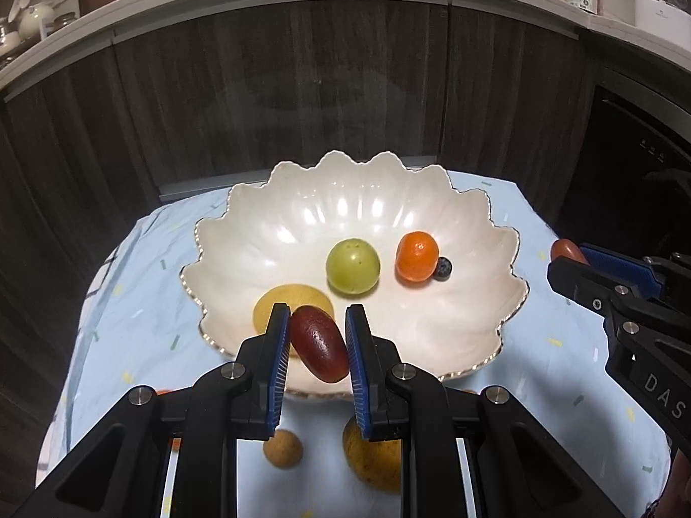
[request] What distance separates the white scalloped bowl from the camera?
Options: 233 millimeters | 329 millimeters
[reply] 329 millimeters
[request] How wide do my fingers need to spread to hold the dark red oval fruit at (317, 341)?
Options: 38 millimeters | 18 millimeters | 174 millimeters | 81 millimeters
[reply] 18 millimeters
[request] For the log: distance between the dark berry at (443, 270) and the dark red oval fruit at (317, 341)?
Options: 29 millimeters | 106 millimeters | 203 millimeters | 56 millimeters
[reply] 203 millimeters
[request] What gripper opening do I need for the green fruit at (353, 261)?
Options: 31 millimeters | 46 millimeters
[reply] 46 millimeters
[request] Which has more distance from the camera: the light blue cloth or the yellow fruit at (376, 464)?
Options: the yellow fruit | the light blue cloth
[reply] the light blue cloth
